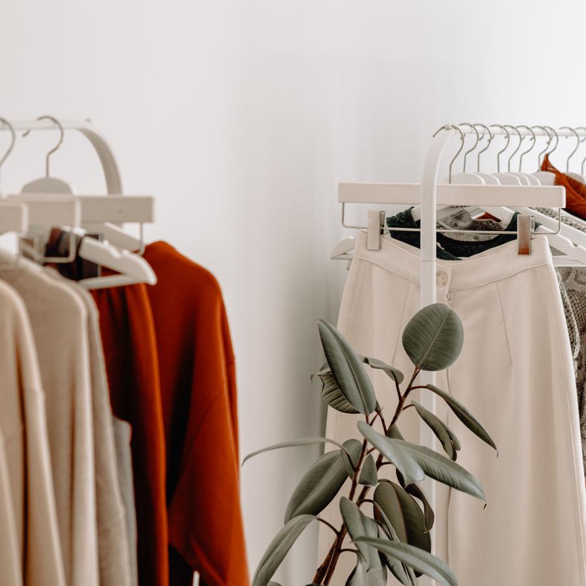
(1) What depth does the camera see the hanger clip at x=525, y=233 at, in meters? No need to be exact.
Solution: 1.9
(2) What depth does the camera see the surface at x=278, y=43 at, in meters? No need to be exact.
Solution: 2.1
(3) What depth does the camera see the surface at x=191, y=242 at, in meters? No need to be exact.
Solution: 2.0
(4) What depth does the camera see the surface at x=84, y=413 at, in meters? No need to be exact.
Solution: 1.4
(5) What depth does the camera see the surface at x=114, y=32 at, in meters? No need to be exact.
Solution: 1.8
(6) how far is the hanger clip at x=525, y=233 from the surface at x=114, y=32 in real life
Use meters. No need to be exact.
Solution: 0.7
